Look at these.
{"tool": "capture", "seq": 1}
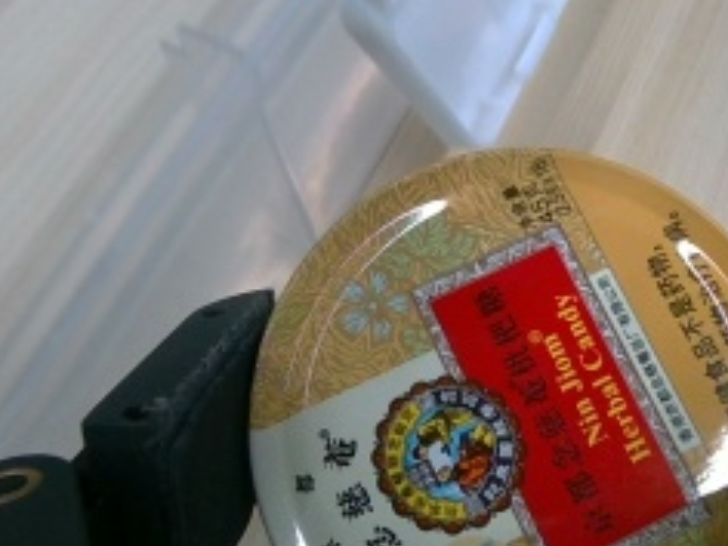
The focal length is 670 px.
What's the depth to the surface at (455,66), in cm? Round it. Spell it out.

Sixteen centimetres

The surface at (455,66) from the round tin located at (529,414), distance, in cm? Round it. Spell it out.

Eleven centimetres

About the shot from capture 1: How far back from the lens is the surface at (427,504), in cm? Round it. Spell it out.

Seven centimetres

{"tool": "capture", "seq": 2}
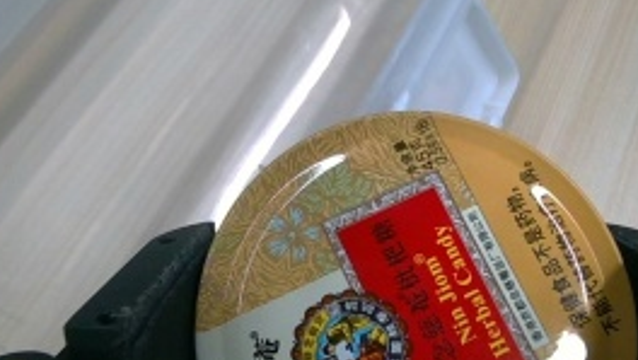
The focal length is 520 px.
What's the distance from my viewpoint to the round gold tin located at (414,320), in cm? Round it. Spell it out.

Seven centimetres

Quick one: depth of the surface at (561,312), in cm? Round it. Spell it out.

Seven centimetres

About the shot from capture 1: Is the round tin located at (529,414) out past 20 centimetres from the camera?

No

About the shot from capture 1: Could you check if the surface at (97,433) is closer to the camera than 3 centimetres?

No

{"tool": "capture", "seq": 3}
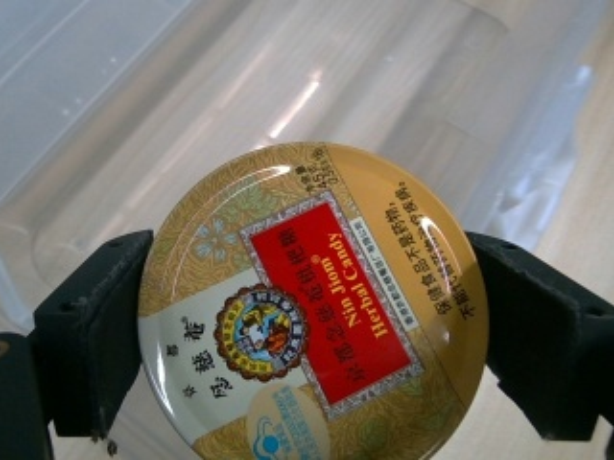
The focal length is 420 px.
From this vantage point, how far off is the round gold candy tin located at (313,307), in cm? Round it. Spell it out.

Eight centimetres

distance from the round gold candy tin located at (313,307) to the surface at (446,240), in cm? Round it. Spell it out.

Three centimetres

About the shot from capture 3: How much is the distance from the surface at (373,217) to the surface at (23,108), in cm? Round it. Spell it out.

Twenty-six centimetres

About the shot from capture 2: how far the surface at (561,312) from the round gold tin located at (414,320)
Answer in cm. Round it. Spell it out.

Two centimetres

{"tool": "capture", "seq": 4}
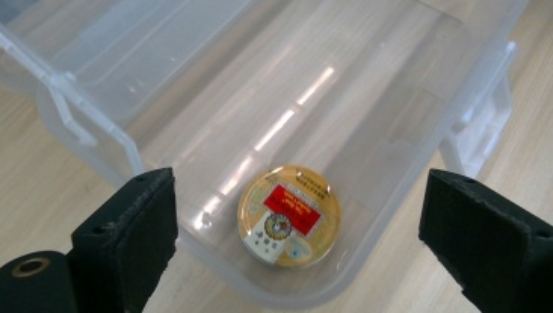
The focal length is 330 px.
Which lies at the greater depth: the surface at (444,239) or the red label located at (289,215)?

The red label located at (289,215)

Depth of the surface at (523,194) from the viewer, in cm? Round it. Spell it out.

Twenty-five centimetres

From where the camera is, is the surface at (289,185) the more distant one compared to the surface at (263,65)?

No

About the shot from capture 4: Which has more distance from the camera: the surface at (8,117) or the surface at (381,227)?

The surface at (8,117)

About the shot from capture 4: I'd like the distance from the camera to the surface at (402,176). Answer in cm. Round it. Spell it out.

Twenty-six centimetres

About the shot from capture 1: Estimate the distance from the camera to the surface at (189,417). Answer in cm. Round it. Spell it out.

Seven centimetres

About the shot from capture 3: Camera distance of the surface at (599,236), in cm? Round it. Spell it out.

Twenty-five centimetres

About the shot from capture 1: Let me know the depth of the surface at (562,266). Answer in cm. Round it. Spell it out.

Eight centimetres

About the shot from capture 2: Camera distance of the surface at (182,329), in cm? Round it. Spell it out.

Eight centimetres

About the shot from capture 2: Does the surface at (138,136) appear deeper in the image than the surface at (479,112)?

Yes

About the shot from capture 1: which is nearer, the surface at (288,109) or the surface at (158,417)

The surface at (158,417)

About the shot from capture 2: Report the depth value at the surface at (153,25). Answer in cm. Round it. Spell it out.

Twenty-nine centimetres

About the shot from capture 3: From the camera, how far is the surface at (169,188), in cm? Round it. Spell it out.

Twenty-three centimetres

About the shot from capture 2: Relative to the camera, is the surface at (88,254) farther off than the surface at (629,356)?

Yes

